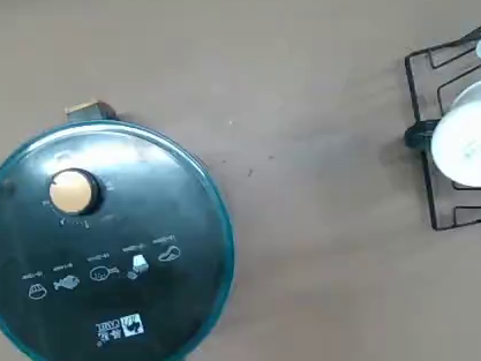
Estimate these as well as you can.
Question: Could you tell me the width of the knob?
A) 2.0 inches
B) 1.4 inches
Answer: B)

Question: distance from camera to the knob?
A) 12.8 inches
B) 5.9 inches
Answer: A)

